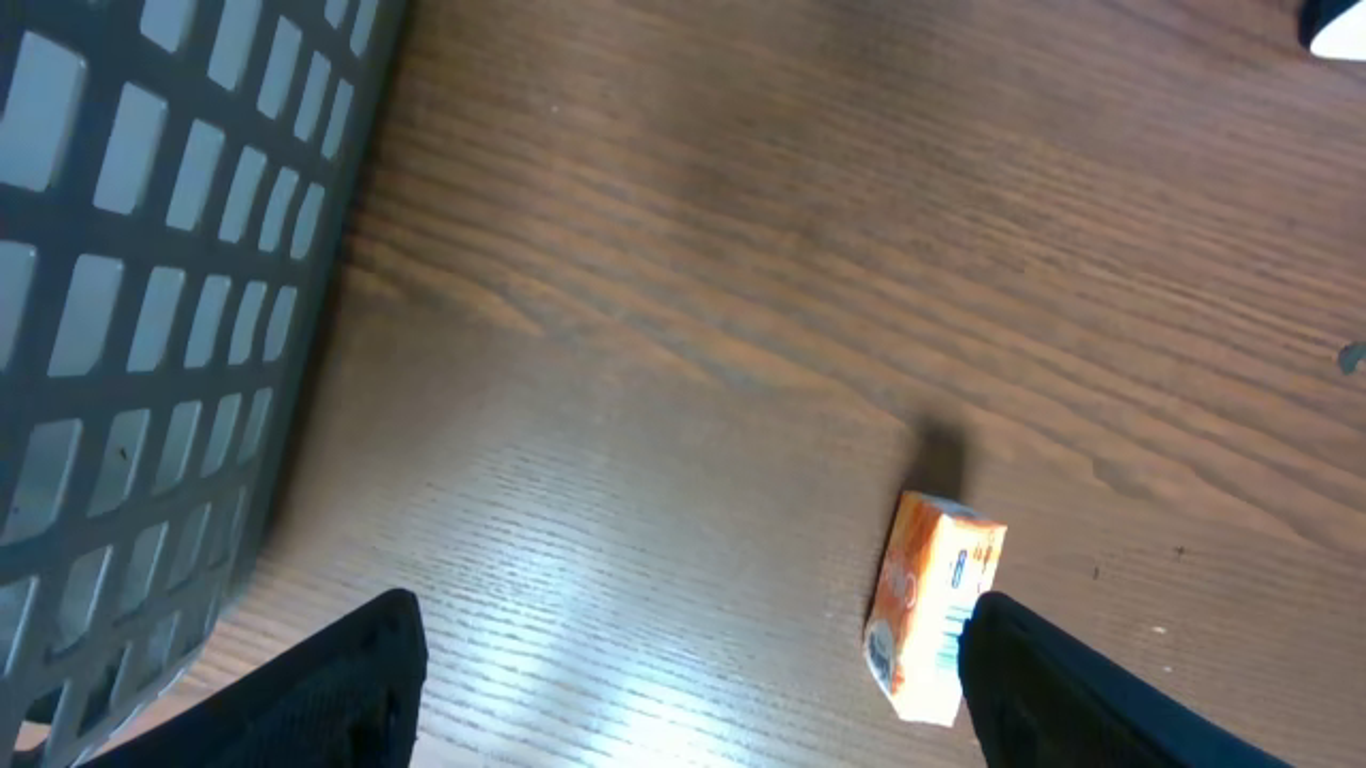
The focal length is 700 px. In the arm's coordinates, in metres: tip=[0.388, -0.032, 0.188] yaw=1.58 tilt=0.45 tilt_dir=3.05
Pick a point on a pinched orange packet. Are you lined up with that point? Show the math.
Pinched orange packet: at (942, 555)
Going straight down, the gripper lands at: (663, 461)
Offset right in the picture ≈ 0.098 m
Offset up in the picture ≈ -0.026 m
Picture right, in the arm's axes = (cos(yaw), sin(yaw)) = (cos(1.58), sin(1.58)) = (-0.009, 1.000)
Picture up, in the arm's axes = (-sin(yaw), cos(yaw)) = (-1.000, -0.009)
Move = offset right · picture right + offset up · picture up = 0.098 · (-0.009, 1.000) + (-0.026) · (-1.000, -0.009) = (0.025, 0.098) m
New position = tip + move = (0.388, -0.032) + (0.025, 0.098) = (0.413, 0.066) m
Distance to move = √(0.025² + 0.098²) = 0.101 m
Lined up (within 0.02 m)? 0.101 ≥ 0.02, so no
